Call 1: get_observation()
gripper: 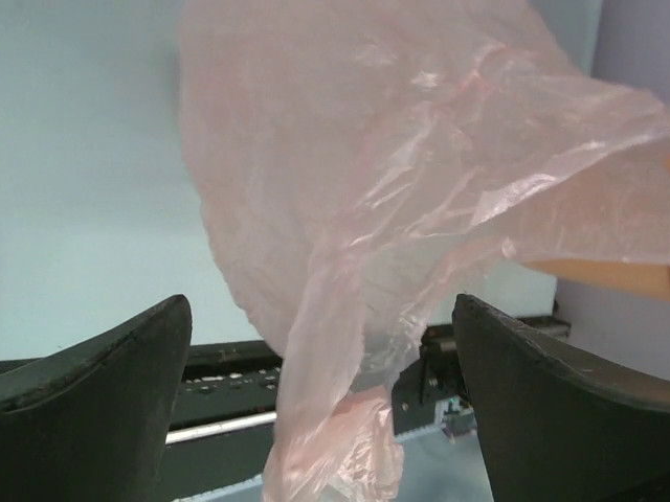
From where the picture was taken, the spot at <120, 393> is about 98 mm away.
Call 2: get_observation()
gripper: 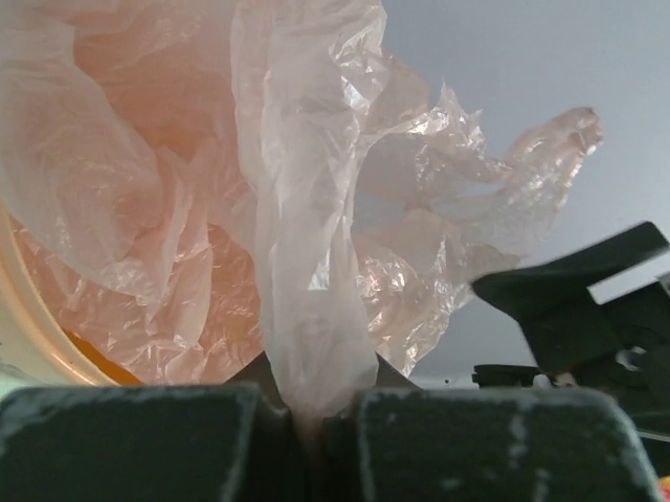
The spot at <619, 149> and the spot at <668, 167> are 72 mm apart.
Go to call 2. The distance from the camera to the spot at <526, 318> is 301 mm.
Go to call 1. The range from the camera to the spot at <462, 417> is 675 mm.
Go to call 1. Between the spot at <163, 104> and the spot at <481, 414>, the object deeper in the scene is the spot at <163, 104>.
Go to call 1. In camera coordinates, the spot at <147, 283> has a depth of 377 mm.
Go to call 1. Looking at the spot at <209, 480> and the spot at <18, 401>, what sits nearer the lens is the spot at <18, 401>.
